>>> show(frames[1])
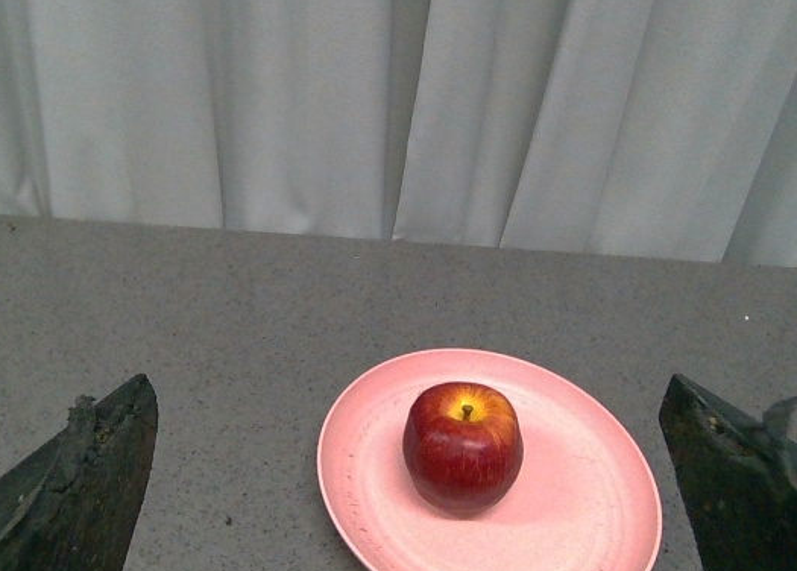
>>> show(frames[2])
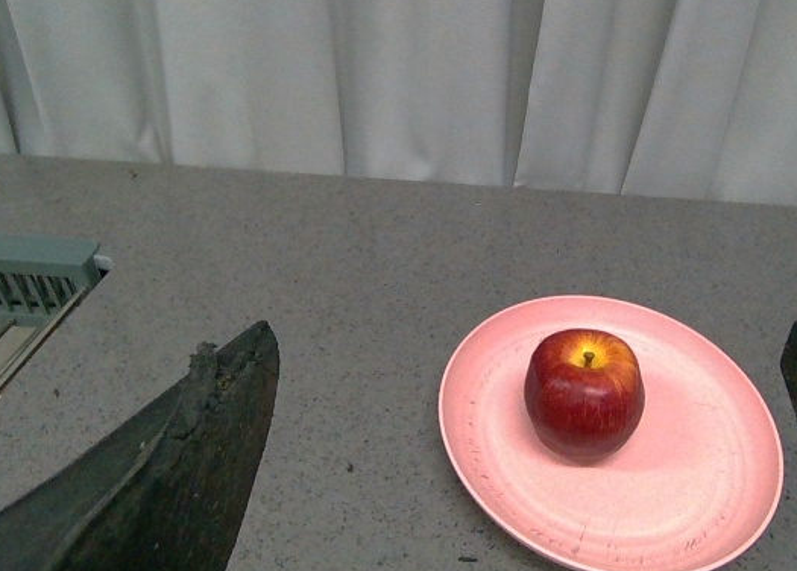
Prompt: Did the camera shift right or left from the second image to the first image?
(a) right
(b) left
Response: a

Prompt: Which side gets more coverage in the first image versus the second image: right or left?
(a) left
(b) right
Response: b

